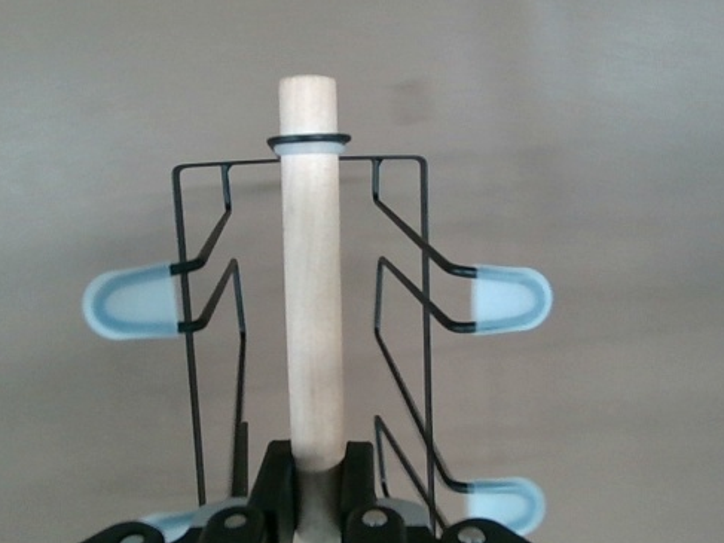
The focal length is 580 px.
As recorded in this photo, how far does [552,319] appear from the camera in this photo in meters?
0.437

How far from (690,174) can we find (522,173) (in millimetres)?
121

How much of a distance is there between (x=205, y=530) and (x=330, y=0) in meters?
0.362

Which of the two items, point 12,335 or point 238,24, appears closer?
point 238,24

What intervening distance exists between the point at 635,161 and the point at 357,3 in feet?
0.742

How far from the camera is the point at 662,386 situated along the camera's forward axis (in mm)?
447

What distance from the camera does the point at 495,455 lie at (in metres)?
0.460

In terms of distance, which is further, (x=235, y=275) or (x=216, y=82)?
(x=235, y=275)

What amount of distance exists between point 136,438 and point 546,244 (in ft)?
1.157

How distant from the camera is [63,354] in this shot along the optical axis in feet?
1.461

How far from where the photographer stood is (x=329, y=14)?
391mm

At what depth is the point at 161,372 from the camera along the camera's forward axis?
1.469 feet

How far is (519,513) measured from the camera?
0.179 meters

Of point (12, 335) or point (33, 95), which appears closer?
point (33, 95)

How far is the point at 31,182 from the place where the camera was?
41.7 cm

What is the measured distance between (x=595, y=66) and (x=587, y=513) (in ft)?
1.142

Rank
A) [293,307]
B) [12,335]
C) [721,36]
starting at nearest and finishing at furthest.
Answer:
[293,307], [721,36], [12,335]

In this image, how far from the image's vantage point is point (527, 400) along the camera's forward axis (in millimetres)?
450

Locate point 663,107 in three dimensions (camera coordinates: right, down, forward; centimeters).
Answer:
(21.3, -11.6, 40.3)

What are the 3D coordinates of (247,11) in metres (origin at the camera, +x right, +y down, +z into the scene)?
(-0.079, -0.180, 0.391)

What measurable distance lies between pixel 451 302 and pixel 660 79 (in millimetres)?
215

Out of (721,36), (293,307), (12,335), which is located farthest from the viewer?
(12,335)

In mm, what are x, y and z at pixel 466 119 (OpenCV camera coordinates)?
(74, -108, 406)
